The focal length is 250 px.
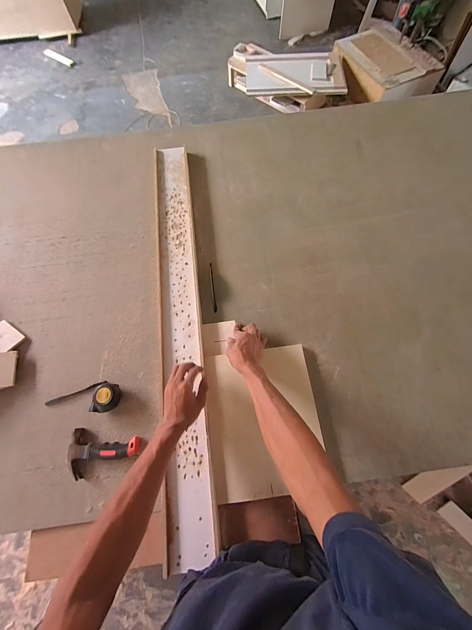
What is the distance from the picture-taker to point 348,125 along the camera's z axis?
34.57 inches

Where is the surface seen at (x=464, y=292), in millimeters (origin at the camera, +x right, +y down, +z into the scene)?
(599, -60, 651)

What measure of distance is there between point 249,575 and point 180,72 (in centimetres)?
296.6

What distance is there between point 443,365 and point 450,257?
31.2 centimetres

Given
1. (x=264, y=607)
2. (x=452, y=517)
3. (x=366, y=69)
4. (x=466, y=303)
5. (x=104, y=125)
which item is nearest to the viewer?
(x=264, y=607)

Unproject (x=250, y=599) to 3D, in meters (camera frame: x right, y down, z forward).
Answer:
(0.017, 0.341, 0.299)

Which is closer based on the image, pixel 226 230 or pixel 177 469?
pixel 177 469

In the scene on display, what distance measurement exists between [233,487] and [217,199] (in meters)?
0.797

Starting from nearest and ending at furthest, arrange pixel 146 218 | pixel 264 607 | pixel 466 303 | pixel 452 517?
pixel 264 607 → pixel 466 303 → pixel 146 218 → pixel 452 517

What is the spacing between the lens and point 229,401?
0.590 m

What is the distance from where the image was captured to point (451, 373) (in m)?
0.591

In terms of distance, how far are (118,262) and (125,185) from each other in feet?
0.943

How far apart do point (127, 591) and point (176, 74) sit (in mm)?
3347

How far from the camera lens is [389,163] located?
82.2 centimetres

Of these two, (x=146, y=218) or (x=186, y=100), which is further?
(x=186, y=100)

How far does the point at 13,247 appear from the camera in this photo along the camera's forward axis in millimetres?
762

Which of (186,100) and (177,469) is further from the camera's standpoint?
(186,100)

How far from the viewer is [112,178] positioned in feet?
2.762

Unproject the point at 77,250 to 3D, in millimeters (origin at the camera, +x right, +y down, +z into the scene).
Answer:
(-484, -196, 759)

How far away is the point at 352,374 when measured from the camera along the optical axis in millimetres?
620

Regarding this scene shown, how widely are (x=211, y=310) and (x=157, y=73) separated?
98.29 inches

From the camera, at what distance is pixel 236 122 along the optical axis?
2.968ft

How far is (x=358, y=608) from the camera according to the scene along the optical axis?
218 mm
